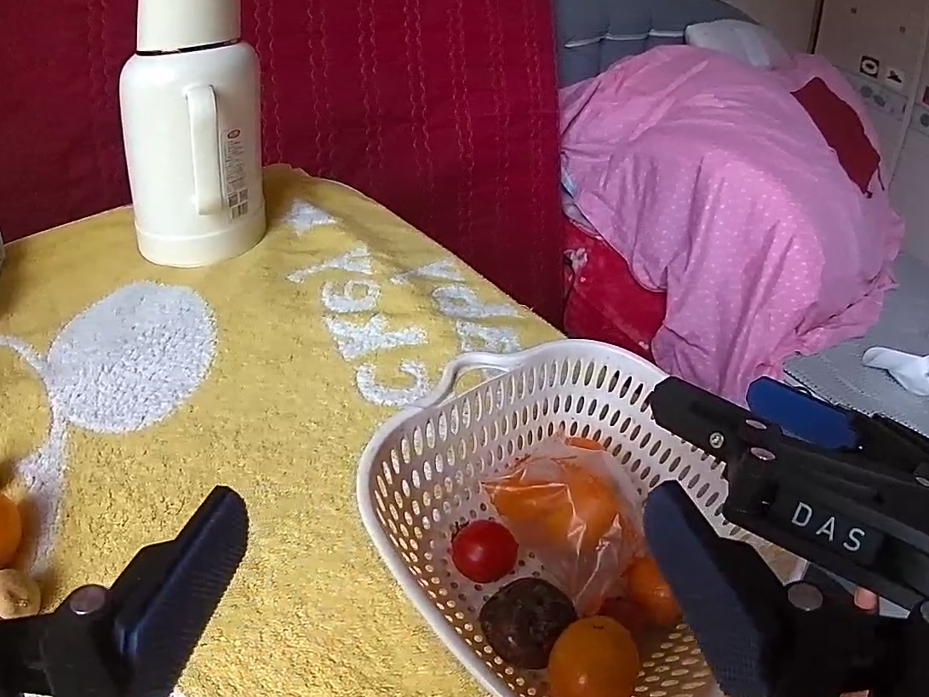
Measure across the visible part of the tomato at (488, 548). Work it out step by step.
True size ≈ 2.9 cm
Opposite edges: (456, 568), (513, 534)
Size in the image = √((513 − 456)² + (568 − 534)²) = 66 px
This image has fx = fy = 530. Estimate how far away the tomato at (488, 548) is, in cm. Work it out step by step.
Distance from the camera = focal length × true size ÷ size in the image = 530 × 2.9 ÷ 66 = 23.3 cm
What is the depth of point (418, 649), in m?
0.199
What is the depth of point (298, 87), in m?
0.850
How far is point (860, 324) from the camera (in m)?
1.048
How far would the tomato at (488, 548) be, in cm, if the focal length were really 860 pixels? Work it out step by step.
Distance from the camera = focal length × true size ÷ size in the image = 860 × 2.9 ÷ 66 = 37.8 cm
